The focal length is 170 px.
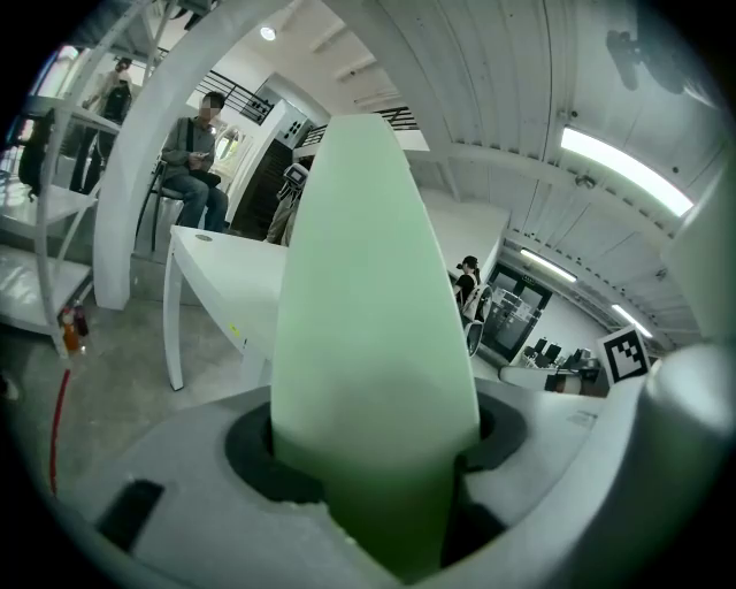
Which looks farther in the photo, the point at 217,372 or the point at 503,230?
the point at 503,230

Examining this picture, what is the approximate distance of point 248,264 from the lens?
1.488 ft

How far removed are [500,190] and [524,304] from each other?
3.611 metres

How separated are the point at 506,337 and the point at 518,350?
51.3 cm

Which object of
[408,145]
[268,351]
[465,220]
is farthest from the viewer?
[465,220]

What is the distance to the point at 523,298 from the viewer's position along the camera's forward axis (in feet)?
13.371

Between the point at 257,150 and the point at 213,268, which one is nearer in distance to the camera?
the point at 213,268

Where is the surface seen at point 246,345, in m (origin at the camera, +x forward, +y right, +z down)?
(0.251, -0.213, 0.091)

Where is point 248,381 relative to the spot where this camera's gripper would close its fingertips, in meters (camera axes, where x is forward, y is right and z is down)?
(0.153, -0.237, 0.113)

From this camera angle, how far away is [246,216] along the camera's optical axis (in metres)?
2.415

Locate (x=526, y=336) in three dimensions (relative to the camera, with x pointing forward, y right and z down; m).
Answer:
(3.920, 4.411, 1.267)

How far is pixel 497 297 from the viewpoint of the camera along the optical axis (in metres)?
4.504

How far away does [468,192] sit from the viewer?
2704mm

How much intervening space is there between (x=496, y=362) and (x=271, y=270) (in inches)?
221.23

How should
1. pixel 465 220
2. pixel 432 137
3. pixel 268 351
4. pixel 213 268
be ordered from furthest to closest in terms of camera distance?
pixel 465 220 > pixel 432 137 > pixel 213 268 > pixel 268 351

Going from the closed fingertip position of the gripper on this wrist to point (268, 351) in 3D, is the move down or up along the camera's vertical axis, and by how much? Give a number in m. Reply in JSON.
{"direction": "down", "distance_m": 0.038}

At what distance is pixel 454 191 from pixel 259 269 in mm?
3292

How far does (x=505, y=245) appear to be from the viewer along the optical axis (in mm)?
3577

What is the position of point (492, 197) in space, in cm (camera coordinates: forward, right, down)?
(243.5, 210.0, -165.5)

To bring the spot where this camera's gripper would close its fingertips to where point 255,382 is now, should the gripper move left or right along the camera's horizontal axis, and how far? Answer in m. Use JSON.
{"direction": "left", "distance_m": 0.212}

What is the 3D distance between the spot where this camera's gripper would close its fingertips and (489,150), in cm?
268.7

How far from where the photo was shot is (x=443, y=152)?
73.79 inches

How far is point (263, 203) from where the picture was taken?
280.3cm

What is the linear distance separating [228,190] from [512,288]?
696.3 centimetres

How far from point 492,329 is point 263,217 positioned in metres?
6.373

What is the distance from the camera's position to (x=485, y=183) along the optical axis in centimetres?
222.6

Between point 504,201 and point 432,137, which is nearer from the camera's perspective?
point 432,137
